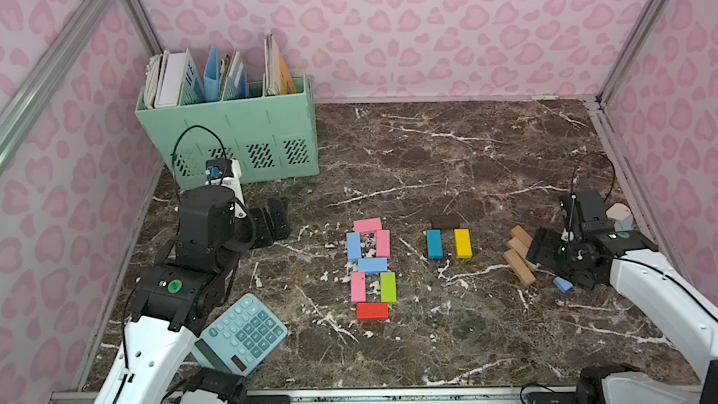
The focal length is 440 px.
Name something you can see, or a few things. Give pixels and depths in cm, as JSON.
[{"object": "green block", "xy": [388, 281], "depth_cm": 90.3}, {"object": "red block", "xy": [368, 311], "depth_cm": 86.7}, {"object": "dark brown block", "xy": [439, 220], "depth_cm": 99.3}, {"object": "teal calculator", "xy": [241, 338], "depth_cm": 82.0}, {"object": "mint green file organizer", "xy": [272, 136], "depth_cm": 95.4}]
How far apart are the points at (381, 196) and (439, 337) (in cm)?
33.2
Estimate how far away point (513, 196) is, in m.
1.038
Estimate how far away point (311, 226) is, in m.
0.993
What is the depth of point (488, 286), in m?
0.901
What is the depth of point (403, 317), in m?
0.863
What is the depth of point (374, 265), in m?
0.925
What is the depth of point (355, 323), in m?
0.858
